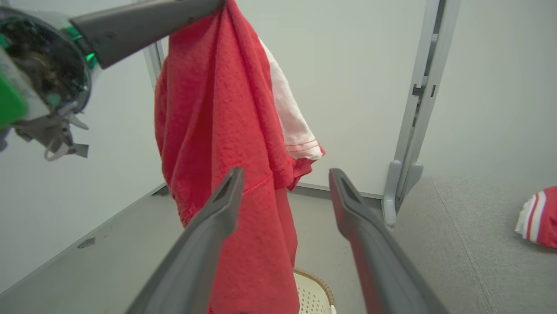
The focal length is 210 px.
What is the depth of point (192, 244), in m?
0.068
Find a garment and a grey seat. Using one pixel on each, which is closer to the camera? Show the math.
Garment: at (217, 121), depth ≈ 13.5 cm
Grey seat: at (488, 271), depth ≈ 26.4 cm
Comparison: 13.5 < 26.4
Answer: garment
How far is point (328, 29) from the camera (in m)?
0.671
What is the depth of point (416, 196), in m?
0.487
